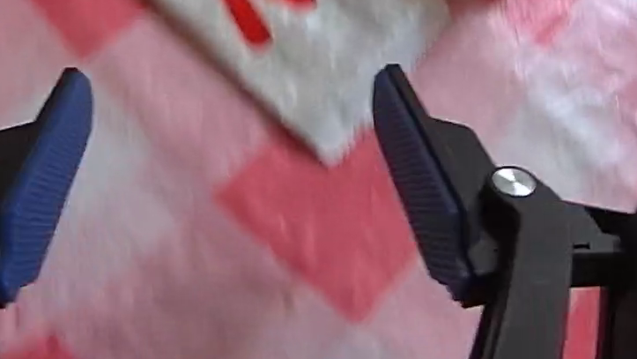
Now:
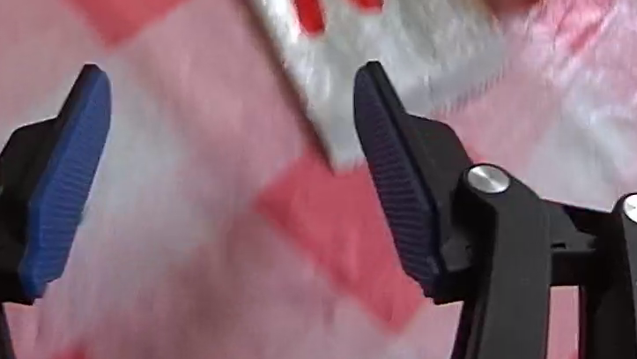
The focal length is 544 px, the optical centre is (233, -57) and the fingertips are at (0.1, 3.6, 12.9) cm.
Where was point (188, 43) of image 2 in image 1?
[150, 51]
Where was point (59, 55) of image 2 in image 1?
[34, 63]
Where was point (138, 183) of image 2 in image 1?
[105, 181]
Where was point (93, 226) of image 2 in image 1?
[65, 220]
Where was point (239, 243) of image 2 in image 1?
[199, 233]
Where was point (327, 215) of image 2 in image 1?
[283, 207]
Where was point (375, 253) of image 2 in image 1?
[333, 244]
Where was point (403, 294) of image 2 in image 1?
[363, 283]
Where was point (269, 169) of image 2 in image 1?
[226, 165]
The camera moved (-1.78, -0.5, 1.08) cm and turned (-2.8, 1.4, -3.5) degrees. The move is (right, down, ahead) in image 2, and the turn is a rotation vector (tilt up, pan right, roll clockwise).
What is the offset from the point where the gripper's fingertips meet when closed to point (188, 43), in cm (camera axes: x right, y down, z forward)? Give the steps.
In image 1: (150, 51)
Lens distortion: small
With the camera's turn undone = (150, 51) rotated by (2.8, -1.4, 3.5) degrees = (131, 18)
Shift in x = 131 - 188 = -57 px
Pixels from centre = 131 - 233 = -102 px
Depth = (focal length * move right - pixels from centre * move ahead) / shift = (544 * (-1.78) - (-102) * 1.08) / (-57) = (-968.32 - (-110.16)) / (-57) = -858.16 / (-57) = 15.1 cm
Right of the camera = (x - centre x) * depth / focal length = (188 - 233) * 15.1 / 544 = -1.2 cm
Down from the camera = (y - centre y) * depth / focal length = (43 - (-57)) * 15.1 / 544 = 2.8 cm
From the fingertips = (right, down, depth) - fingertips = (-1.2, 2.8, 15.1) - (0.1, 3.6, 12.9) = (-1.3, -0.8, 2.2) cm
Between the fingers? no
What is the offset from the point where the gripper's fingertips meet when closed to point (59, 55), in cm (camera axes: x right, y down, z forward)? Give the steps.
In image 1: (34, 63)
Lens distortion: too large to triangulate
Depth by eye: about 14.1 cm
Right of the camera: about -4.7 cm
Down from the camera: about 3.0 cm
From the fingertips = (right, down, depth) - fingertips = (-4.7, 3.0, 14.1) - (0.1, 3.6, 12.9) = (-4.8, -0.6, 1.2) cm
Between the fingers? maybe
